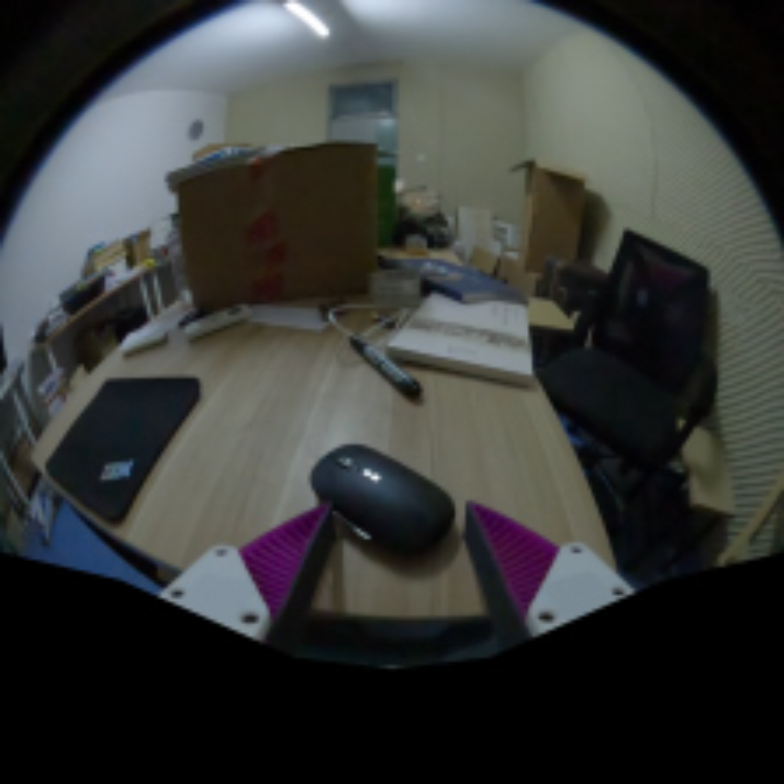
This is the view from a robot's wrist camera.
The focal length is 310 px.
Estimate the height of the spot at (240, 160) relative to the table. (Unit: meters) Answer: 0.309
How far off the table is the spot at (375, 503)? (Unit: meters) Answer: 0.031
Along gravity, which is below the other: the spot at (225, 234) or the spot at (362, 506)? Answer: spot at (362, 506)
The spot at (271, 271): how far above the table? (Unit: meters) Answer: 0.064
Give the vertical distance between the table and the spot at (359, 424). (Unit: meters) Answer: 0.000
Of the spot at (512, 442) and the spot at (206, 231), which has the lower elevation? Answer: spot at (512, 442)
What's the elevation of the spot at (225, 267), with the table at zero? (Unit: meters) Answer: 0.086
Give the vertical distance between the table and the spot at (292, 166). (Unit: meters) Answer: 0.266
